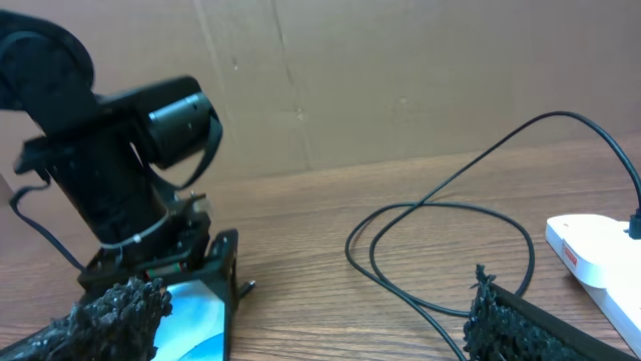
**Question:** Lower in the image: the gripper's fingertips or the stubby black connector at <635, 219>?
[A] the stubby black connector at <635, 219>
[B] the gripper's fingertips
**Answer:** [B] the gripper's fingertips

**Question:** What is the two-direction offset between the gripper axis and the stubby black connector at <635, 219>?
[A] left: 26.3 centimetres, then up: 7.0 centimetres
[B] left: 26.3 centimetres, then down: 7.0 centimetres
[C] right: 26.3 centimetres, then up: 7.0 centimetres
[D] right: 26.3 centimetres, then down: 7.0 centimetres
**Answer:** [D] right: 26.3 centimetres, then down: 7.0 centimetres

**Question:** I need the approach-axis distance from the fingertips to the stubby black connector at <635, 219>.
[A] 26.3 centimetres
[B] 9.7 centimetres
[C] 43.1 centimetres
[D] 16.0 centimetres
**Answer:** [D] 16.0 centimetres

